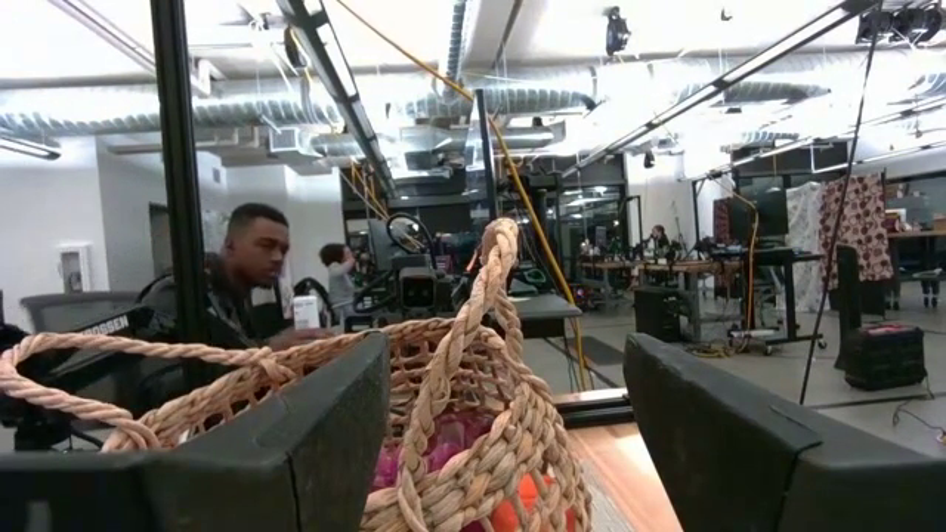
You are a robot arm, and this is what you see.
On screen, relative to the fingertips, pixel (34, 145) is higher.
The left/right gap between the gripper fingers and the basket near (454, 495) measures 1.7 centimeters to the left.
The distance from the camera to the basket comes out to 19.1 centimeters.
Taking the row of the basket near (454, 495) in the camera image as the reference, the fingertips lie above it.
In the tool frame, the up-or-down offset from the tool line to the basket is 9.7 centimeters down.
